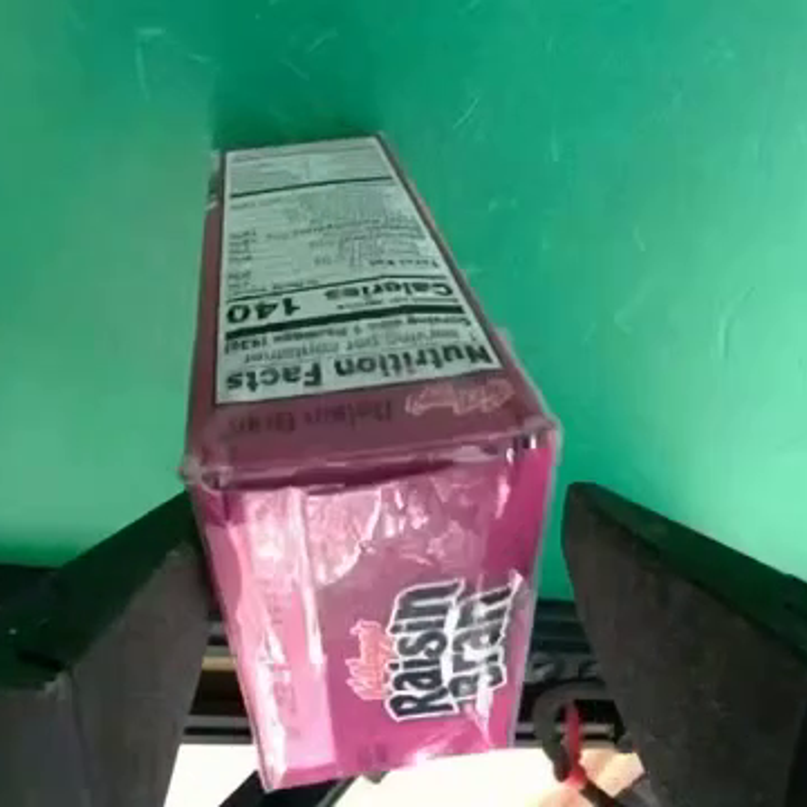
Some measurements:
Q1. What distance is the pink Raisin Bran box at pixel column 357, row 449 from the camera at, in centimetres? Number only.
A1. 8.3

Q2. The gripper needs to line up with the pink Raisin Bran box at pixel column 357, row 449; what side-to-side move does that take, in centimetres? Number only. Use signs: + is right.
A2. -0.9

